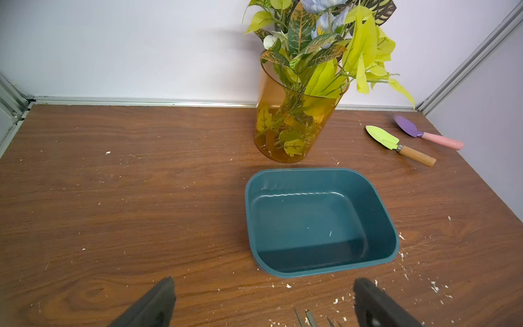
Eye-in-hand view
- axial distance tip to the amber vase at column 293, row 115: 29.1 centimeters
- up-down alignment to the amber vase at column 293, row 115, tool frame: Up by 3.1 centimeters
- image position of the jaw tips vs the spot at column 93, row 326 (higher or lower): Higher
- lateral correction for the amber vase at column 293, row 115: Right by 5.9 centimeters
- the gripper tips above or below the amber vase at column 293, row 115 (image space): Below
